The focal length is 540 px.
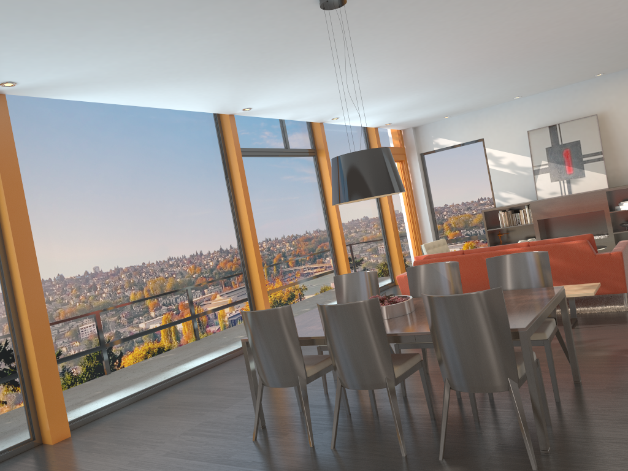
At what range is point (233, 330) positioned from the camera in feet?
23.1

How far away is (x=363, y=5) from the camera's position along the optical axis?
4.37 m

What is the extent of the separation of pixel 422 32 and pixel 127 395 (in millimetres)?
4757

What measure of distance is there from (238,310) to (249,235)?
101cm

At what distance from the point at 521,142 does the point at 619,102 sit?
1.76 metres

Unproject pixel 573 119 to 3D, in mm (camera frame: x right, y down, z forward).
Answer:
(4725, -2017, 9894)

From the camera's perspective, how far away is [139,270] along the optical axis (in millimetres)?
6015

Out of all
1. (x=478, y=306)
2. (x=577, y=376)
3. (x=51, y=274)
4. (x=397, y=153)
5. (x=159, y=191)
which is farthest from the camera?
(x=397, y=153)

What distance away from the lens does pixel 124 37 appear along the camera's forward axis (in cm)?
412

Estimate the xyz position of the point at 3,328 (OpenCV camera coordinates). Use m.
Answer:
(-2.73, 0.86, 4.78)

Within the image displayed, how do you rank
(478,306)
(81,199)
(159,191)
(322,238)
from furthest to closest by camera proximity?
(322,238)
(159,191)
(81,199)
(478,306)

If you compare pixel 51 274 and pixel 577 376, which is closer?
pixel 577 376

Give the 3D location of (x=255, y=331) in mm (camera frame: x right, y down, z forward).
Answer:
(-414, 713, 3849)

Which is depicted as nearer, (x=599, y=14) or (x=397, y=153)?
(x=599, y=14)

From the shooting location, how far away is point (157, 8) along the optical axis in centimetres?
375

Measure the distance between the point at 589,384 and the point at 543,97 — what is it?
25.2 feet

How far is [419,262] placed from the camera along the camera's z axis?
6799 millimetres

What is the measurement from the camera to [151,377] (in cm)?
594

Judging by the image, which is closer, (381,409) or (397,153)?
(381,409)

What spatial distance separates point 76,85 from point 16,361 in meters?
2.54

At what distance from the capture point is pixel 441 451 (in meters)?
3.17

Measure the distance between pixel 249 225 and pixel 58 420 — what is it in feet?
11.0

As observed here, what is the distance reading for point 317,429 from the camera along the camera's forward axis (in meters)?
4.00
